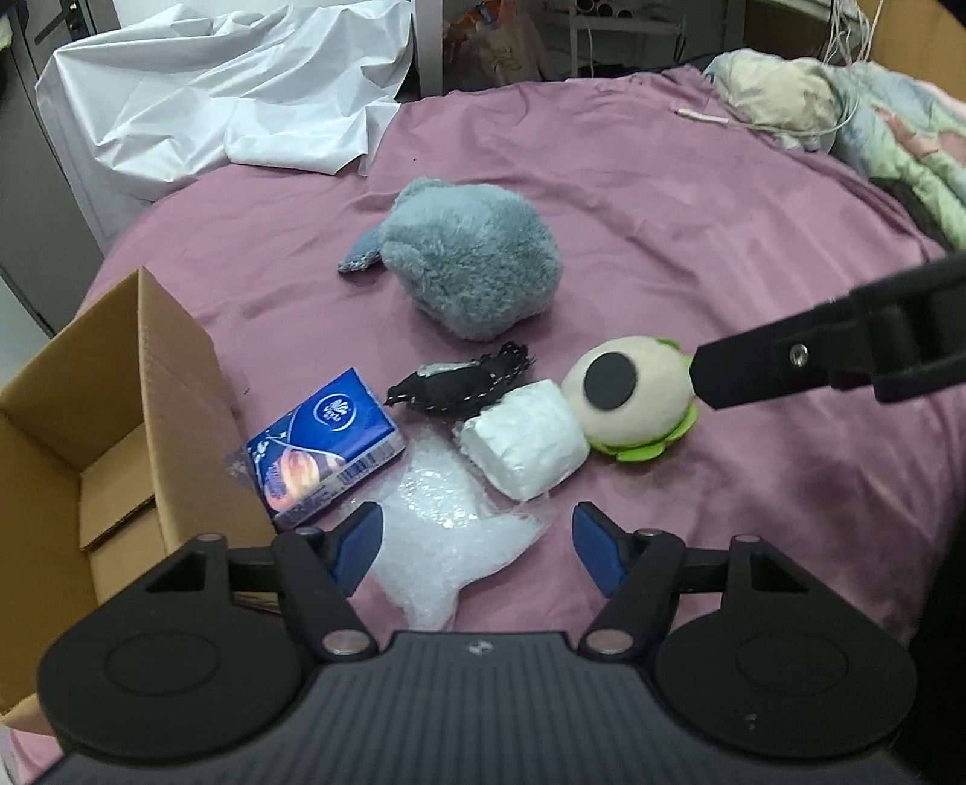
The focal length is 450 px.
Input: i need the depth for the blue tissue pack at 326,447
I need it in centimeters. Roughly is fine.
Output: 19 centimeters
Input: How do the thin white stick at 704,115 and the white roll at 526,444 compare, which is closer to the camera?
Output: The white roll
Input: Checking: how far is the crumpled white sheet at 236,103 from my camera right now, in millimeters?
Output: 496 millimeters
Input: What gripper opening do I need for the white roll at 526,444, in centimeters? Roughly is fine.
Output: 4 centimeters
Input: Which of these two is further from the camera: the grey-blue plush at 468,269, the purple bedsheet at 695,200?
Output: The purple bedsheet
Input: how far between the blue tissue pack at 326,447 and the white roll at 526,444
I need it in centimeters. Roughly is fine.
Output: 9 centimeters
